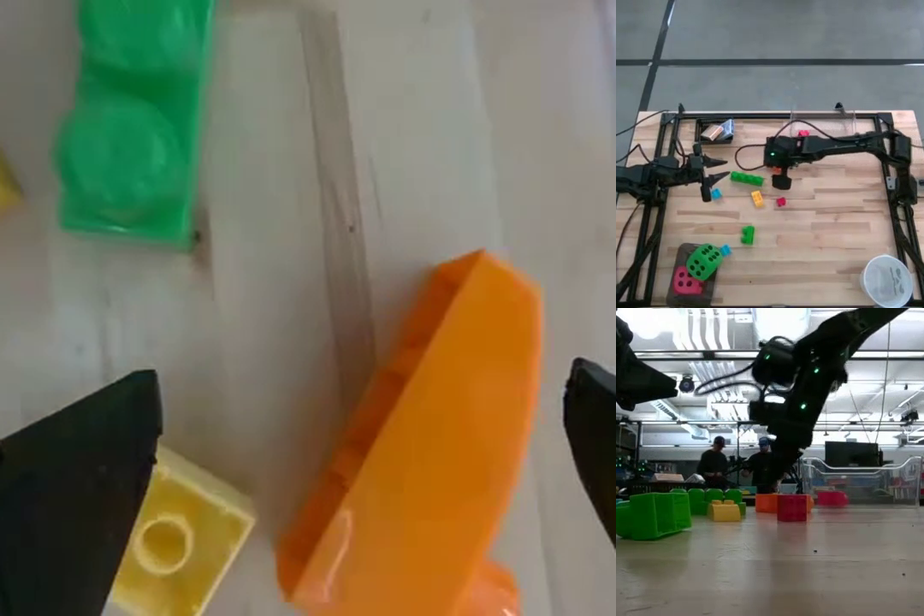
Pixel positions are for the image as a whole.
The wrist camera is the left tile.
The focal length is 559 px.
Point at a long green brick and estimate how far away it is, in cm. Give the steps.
Position in the image: (130, 132)
Edge pixels: (69, 113), (198, 125)
Apparent size = √((198 − 69)² + (125 − 113)²) = 130 px
Real size ≈ 3.1 cm
Depth = focal length × real size / apparent size = 559 × 3.1 / 130 = 13.3 cm
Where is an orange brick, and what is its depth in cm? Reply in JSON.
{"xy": [425, 440], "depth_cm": 13.5}
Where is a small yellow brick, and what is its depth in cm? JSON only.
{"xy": [171, 543], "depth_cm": 13.5}
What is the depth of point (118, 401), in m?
0.089
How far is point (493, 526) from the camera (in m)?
0.137
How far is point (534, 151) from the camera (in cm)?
18.0
